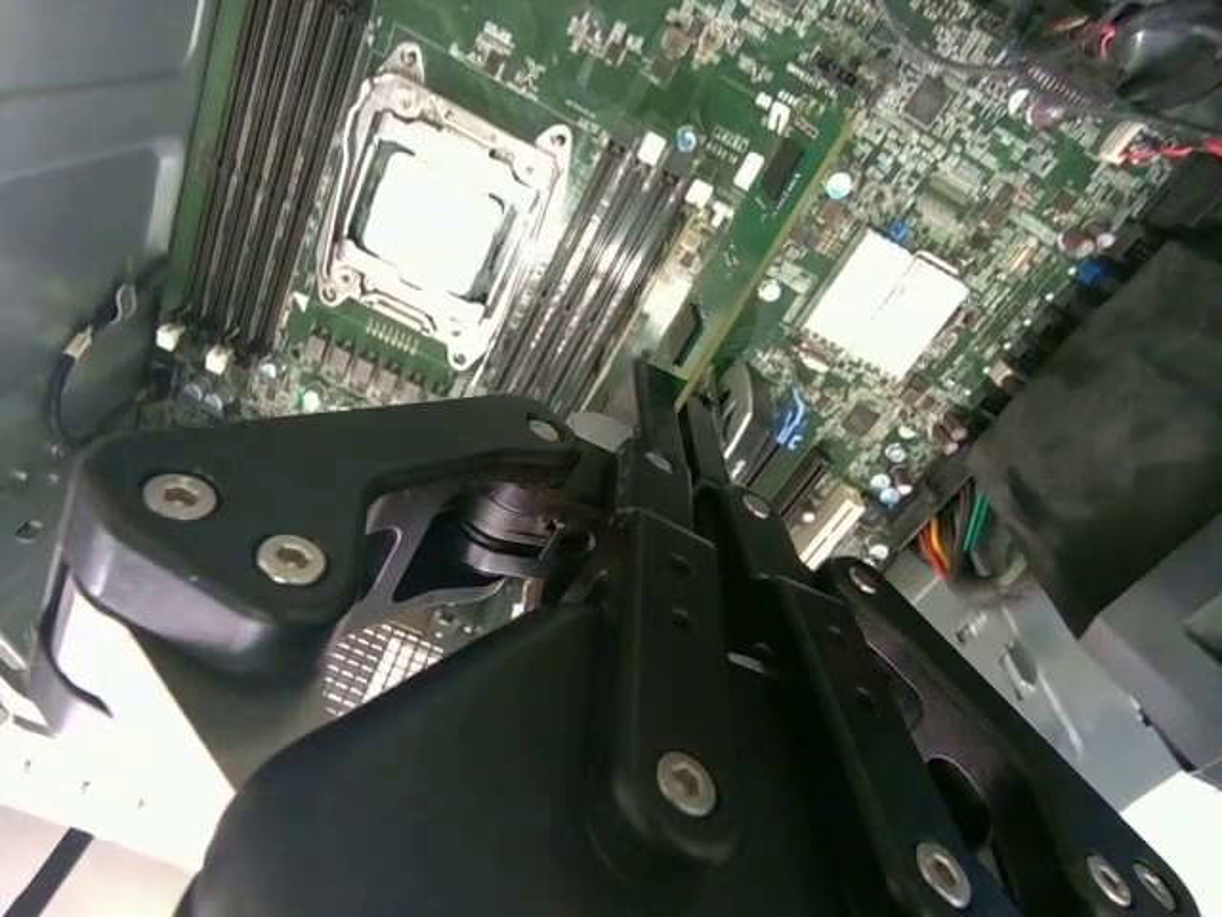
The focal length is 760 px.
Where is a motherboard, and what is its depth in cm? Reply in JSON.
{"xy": [516, 195], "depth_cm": 26.6}
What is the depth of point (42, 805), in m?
0.53
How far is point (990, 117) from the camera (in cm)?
24.6
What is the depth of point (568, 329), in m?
0.29
